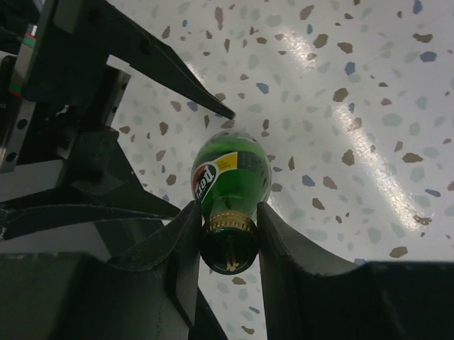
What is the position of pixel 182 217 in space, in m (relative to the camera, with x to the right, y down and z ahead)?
(-0.021, 0.018, 0.117)

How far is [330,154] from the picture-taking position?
1.144 feet

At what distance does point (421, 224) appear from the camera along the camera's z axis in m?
0.325

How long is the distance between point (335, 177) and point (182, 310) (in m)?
0.299

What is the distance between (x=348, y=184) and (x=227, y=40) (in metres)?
0.248

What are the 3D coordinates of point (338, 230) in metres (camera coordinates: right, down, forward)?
(0.134, 0.072, 0.354)

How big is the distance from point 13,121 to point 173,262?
0.129 meters

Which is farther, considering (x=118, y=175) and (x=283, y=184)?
(x=118, y=175)

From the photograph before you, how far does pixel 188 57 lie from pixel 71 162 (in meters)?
0.261

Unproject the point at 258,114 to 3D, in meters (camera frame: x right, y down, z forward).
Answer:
(0.034, -0.080, 0.372)

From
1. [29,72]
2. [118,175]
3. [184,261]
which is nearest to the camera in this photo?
[184,261]

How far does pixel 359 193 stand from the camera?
0.342 meters

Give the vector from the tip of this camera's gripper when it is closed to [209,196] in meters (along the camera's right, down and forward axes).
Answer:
(-0.013, -0.004, 0.019)

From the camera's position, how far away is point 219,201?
0.157m

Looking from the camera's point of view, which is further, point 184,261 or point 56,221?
point 56,221

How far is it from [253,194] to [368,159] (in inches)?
8.84

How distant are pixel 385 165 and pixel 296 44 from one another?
0.606 ft

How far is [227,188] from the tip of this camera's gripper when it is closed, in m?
0.022

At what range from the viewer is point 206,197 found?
169 mm

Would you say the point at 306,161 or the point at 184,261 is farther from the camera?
the point at 306,161

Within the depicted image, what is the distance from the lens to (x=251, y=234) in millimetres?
127

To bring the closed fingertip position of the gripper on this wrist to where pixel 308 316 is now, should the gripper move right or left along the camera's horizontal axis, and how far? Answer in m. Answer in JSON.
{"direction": "right", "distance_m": 0.018}

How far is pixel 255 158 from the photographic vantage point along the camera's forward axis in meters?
0.203

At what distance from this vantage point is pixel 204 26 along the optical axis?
383mm

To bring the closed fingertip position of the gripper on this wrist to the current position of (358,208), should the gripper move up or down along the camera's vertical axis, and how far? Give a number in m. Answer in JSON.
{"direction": "down", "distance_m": 0.024}

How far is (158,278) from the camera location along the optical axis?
0.205 ft

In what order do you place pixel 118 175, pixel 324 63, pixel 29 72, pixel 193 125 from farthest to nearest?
pixel 118 175 > pixel 193 125 > pixel 324 63 > pixel 29 72
